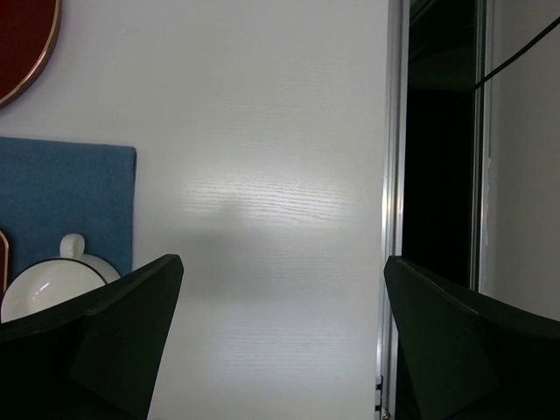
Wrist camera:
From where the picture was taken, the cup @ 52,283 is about 35.2 centimeters away.
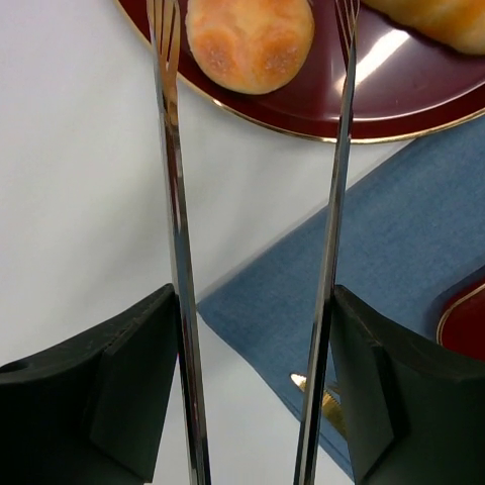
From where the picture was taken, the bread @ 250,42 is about 19.6 centimeters away.
